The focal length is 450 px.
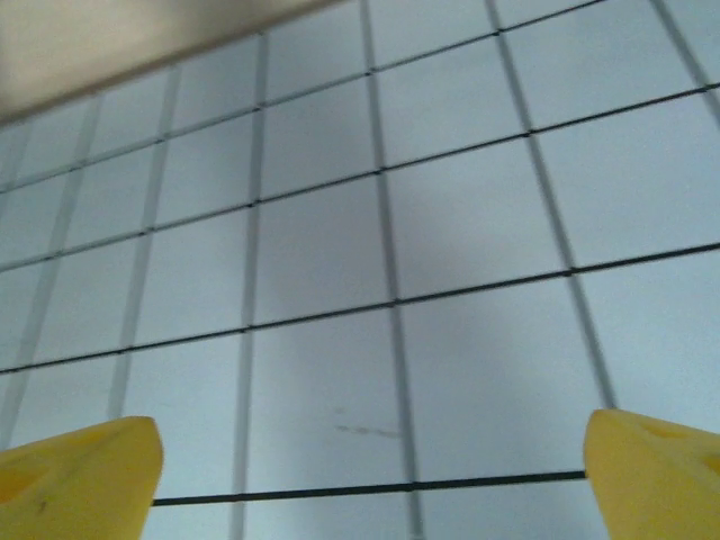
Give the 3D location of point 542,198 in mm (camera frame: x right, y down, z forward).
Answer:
(110, -46, 265)

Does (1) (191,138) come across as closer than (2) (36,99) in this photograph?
Yes

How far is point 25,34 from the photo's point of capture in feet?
1.473

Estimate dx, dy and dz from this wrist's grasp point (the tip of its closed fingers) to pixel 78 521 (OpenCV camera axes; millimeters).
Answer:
(-47, 5, -23)

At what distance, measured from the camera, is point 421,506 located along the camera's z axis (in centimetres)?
21.8

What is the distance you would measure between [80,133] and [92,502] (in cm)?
49.0

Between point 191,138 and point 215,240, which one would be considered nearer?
point 215,240

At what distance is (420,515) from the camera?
0.217 m

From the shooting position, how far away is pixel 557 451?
0.210 m

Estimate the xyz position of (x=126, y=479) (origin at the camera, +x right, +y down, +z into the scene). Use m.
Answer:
(-0.044, 0.038, 0.082)

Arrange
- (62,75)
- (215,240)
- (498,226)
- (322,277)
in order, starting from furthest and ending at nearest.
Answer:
(62,75), (215,240), (322,277), (498,226)

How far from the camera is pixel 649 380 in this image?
0.688ft

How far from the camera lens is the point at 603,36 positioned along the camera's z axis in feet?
0.980

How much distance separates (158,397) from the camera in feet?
0.962

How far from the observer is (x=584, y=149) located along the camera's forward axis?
269 mm

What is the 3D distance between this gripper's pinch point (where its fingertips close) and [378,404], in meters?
0.158

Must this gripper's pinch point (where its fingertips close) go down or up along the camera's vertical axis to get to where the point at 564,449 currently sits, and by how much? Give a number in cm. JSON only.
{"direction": "down", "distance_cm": 4.9}

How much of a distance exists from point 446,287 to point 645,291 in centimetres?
10.2

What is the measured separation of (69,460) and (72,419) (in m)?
0.290

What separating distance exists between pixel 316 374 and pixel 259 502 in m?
0.076

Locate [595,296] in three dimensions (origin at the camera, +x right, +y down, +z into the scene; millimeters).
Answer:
(125, 11, 233)

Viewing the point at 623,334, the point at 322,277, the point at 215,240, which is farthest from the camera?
the point at 215,240

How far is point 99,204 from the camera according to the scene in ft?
1.300

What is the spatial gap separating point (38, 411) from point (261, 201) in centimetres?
22.3

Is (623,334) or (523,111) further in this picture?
(523,111)

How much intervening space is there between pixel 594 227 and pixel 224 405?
243 mm

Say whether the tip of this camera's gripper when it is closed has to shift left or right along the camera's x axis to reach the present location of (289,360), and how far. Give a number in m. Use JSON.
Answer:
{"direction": "left", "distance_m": 0.045}
